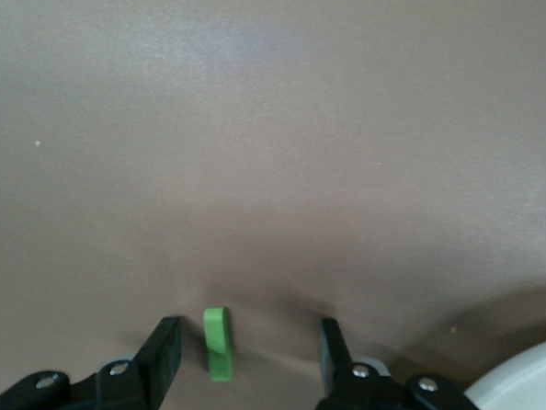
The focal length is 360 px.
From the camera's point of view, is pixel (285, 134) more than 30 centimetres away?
No

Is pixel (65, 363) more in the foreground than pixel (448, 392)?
No

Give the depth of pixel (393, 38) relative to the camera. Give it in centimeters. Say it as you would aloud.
Fourteen centimetres

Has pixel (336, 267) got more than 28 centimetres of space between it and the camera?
No

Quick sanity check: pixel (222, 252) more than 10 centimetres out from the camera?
Yes

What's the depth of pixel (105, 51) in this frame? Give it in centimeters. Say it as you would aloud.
Fifteen centimetres

